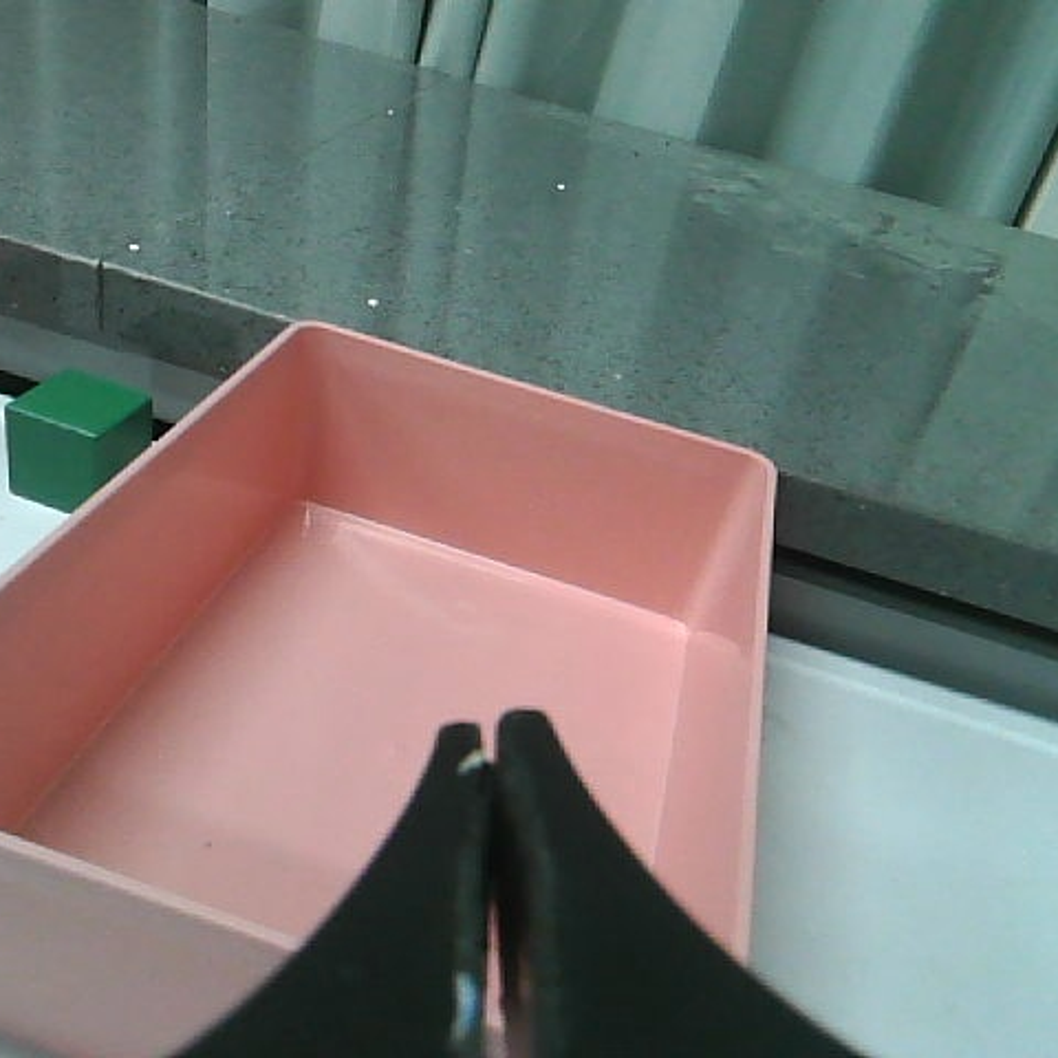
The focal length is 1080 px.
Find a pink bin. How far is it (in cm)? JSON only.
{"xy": [124, 781], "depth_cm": 39.6}
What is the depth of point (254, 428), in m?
0.48
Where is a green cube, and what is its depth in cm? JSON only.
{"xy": [80, 424], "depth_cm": 50.6}
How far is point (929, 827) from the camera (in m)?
0.47
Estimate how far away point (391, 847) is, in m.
0.09
